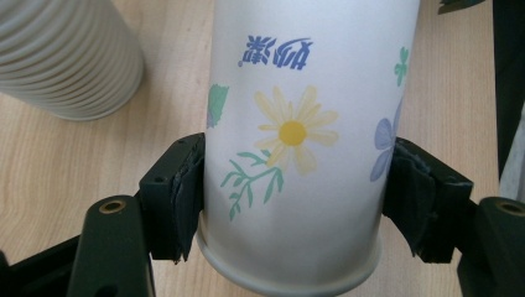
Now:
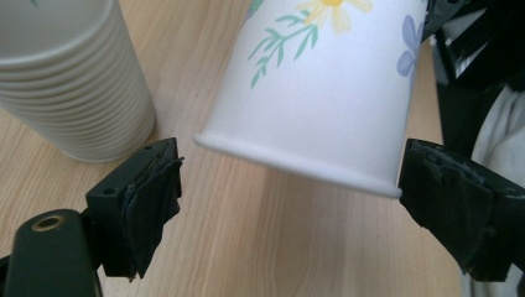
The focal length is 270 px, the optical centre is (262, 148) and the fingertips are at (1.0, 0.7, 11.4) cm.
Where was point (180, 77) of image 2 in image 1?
[166, 9]
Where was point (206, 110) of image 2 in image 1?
[200, 48]
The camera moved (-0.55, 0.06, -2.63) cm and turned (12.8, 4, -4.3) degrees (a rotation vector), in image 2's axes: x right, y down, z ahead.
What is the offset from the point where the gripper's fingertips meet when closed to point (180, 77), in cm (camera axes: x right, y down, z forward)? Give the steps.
Same point in image 1: (166, 9)
Lens distortion: small
Without the rotation = (166, 9) rotated by (-12.8, -4, 4.3) degrees = (162, 69)
Disparity in x = 162 - 180 = -18 px
Pixels from centre = 162 - 262 = -100 px
Depth = (focal length * move right - pixels from centre * move ahead) / disparity = (270 * (-0.55) - (-100) * (-2.63)) / (-18) = (-148.5 - 263) / (-18) = -411.5 / (-18) = 22.9 cm
Right of the camera = (x - centre x) * depth / focal length = (180 - 262) * 22.9 / 270 = -7.0 cm
Down from the camera = (y - centre y) * depth / focal length = (77 - 148) * 22.9 / 270 = -6.0 cm
From the fingertips = (right, down, depth) - fingertips = (-7.0, -6.0, 22.9) - (1.0, 0.7, 11.4) = (-8.0, -6.7, 11.5) cm
Is that point where the fingertips would close? no
